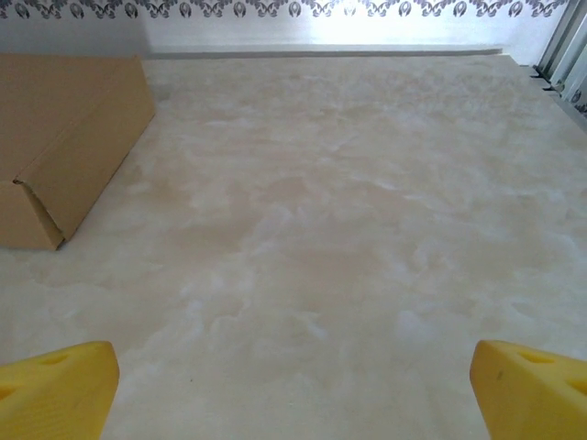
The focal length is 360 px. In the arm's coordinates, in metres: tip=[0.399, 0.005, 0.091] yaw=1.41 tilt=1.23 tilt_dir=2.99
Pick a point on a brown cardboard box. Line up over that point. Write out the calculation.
Brown cardboard box: pixel (74, 114)
Spot straight below the gripper: below the image
Gap right in the image ~ -0.141 m
Gap up in the image ~ 0.170 m
Image right, in the arm's axes = (cos(yaw), sin(yaw)) = (cos(1.41), sin(1.41)) = (0.160, 0.987)
Image up, in the arm's axes = (-sin(yaw), cos(yaw)) = (-0.987, 0.160)
Move = gap right * image right + gap up * image up = -0.141 * (0.160, 0.987) + 0.170 * (-0.987, 0.160) = (-0.190, -0.112) m
Target = tip + move = (0.399, 0.005) + (-0.190, -0.112) = (0.209, -0.107) m
Length of the move = sqrt((-0.190)**2 + (-0.112)**2) = 0.221 m
Lined up before moving (within 0.02 m)? 0.221 >= 0.02, so no
